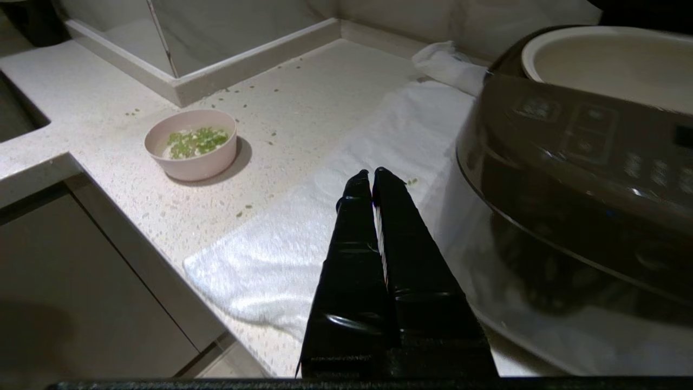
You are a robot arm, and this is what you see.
Estimate how far from the lens the spot at (194,19) is.
about 57.2 cm
distance from camera to the spot at (146,175)?
about 48.2 cm
Could you estimate how far the spot at (322,84) is from the camera?
about 66.3 cm
Compare the depth of the spot at (601,283) and the spot at (23,167); which is closer to the camera?
the spot at (601,283)
In this image, which is closer: the spot at (282,171) or the spot at (57,265)?
the spot at (282,171)
Distance of the spot at (601,283) relative to the spot at (322,84)?
about 57.5 cm
need distance the spot at (23,167) to the spot at (57,265)
about 19.7 cm
